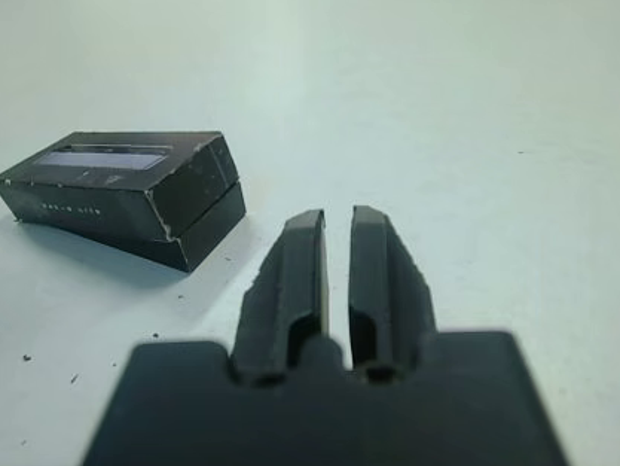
Depth to the box, please. (in centimetres) 18.0
Compute the real length of the box. (in centimetres) 12.1
